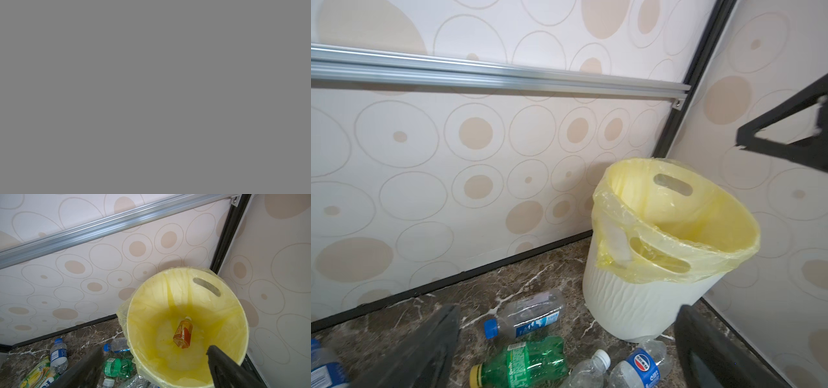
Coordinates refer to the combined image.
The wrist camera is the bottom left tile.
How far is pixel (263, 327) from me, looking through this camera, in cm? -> In this image, the depth of pixel (263, 327) is roughly 36.2cm.
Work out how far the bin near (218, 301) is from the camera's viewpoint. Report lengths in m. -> From the viewpoint of this photo, the bin near (218, 301) is 0.309m away.
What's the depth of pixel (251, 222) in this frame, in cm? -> Relative to the camera, pixel (251, 222) sits at a depth of 31.5cm.
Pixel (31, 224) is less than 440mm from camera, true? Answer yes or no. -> yes
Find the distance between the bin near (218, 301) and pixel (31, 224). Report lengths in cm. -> The straight-line distance between the bin near (218, 301) and pixel (31, 224) is 51.1cm.
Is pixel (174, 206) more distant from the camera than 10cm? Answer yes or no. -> yes
